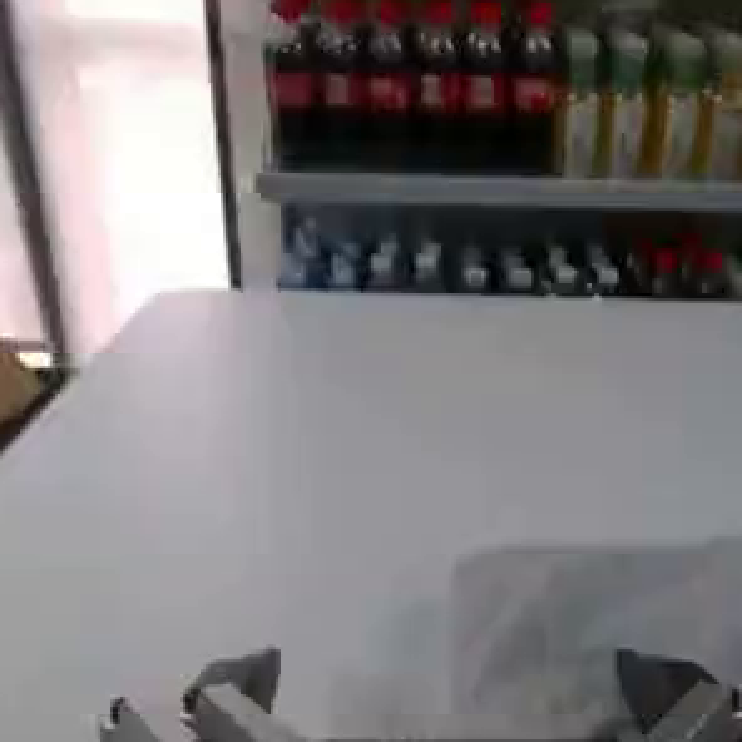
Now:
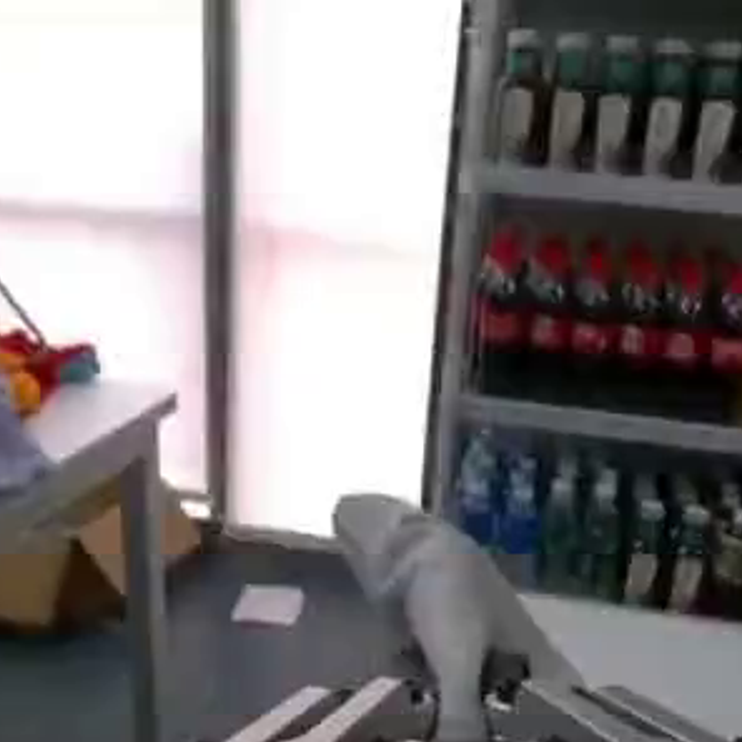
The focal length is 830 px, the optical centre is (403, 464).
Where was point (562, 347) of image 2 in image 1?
[361, 107]
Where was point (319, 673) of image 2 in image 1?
hidden
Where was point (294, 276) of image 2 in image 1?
[92, 84]
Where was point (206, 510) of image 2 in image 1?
[48, 359]
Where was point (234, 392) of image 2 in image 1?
[50, 224]
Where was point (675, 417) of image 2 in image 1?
[486, 173]
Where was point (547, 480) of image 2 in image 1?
[367, 257]
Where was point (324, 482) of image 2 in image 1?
hidden
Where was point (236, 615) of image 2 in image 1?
hidden
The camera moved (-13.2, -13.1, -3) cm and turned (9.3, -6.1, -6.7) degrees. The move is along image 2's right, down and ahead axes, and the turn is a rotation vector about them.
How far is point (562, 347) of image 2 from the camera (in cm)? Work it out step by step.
Match in image 1: (361, 107)
Lens distortion: small
Without the rotation = (361, 107) rotated by (-9.3, 6.1, 6.7) degrees = (482, 259)
Parallax in y = 259 - 347 = -88 px
Pixels from centre = 259 - 464 = -205 px
Depth = (focal length · move down - pixels from centre · move ahead) / parallax = (830 · (-13.1) - (-205) · (-3)) / (-88) = (-10873 - 615) / (-88) = -11488 / (-88) = 130.5 cm
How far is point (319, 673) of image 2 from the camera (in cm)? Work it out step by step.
Match in image 1: hidden, so can't triangulate
Estimated depth ≈ 178.3 cm
